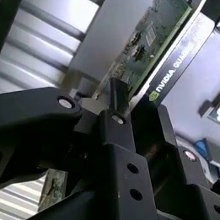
Tell me how far it is between the gpu near [159, 34] and the point at [39, 23]. Tell me briefly.
Answer: I'd say 20.9 centimetres.
Which is further off, the point at [39, 23] or the point at [78, 123]? Tell me briefly.
Answer: The point at [39, 23] is the more distant one.
how far is the point at [131, 152] from the point at [26, 196] in real life
Tell me briefly.
Answer: roughly 38.0 centimetres
If you measured from the camera, how much farther would the point at [26, 196] be than the gpu near [159, 34]? Tell me briefly.
Answer: 30.6 centimetres.
How long would a straight line from the point at [190, 38] to the point at [75, 208] be? Tell me briefly.
Answer: Around 8.2 centimetres, point to point.
